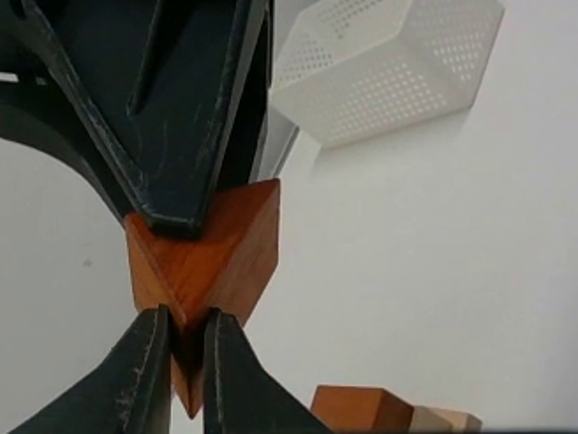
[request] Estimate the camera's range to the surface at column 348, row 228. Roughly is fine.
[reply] 66 cm
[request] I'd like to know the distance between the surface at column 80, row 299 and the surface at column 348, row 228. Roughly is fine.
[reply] 32 cm
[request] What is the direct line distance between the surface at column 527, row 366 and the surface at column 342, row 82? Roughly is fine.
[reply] 33 cm
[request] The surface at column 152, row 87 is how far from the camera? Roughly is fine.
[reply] 17 cm
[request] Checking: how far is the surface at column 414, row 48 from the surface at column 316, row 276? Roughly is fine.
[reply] 22 cm
